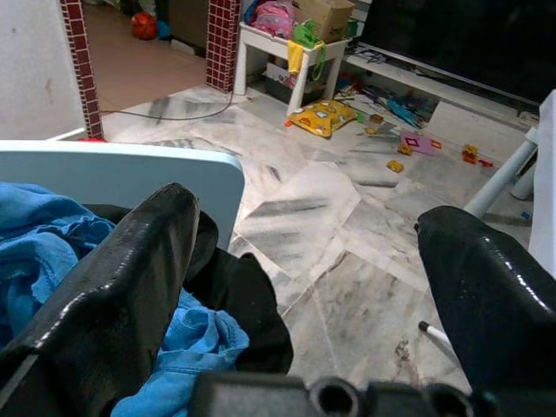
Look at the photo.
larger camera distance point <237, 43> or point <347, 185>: point <237, 43>
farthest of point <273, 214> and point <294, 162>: point <294, 162>
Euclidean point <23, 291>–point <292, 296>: 0.87 m
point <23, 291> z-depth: 0.19 m
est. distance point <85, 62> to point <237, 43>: 0.77 m
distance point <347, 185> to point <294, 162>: 0.24 m
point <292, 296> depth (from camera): 1.02 m
